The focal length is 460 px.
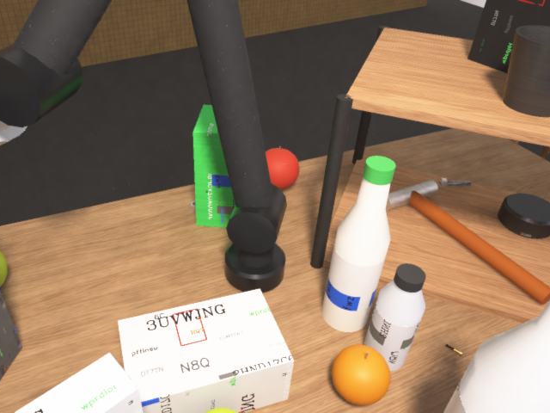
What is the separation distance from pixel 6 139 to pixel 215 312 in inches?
12.23

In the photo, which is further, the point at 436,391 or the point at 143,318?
the point at 436,391

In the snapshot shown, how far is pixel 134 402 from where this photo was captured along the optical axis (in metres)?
0.344

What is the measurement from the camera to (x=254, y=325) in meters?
0.500

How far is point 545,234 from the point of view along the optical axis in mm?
749

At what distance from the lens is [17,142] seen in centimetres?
219.3

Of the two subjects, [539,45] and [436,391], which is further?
[436,391]

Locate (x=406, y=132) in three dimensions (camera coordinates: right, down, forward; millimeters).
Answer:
(712, -398, 2551)

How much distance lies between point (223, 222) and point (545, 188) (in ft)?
2.041

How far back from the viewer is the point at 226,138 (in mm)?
519

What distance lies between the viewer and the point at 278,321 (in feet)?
1.961

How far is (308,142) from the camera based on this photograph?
7.842 ft

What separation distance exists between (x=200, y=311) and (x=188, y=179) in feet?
5.181

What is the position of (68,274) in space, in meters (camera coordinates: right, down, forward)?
(-0.287, 0.095, 0.634)

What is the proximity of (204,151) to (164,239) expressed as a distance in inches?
6.08

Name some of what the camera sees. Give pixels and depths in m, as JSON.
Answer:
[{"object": "bottle", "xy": [397, 315], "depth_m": 0.497}, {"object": "box", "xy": [208, 356], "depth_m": 0.464}, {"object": "cup", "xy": [548, 68], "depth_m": 0.488}]

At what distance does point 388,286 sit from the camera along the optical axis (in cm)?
51.0
